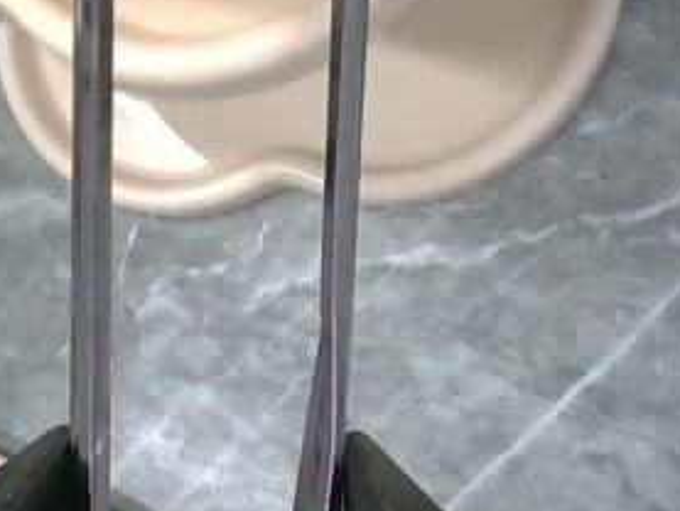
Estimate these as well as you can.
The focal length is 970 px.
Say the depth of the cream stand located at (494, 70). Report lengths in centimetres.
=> 36.6 centimeters
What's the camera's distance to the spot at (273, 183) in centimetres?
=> 38.2 centimeters
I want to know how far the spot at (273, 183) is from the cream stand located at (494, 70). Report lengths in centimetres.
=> 9.2 centimeters
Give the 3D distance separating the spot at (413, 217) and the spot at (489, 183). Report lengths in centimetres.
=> 3.1 centimeters
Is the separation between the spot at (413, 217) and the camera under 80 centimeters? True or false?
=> true
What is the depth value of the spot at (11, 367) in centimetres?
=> 41.6 centimeters
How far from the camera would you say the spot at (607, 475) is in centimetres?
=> 35.7 centimeters
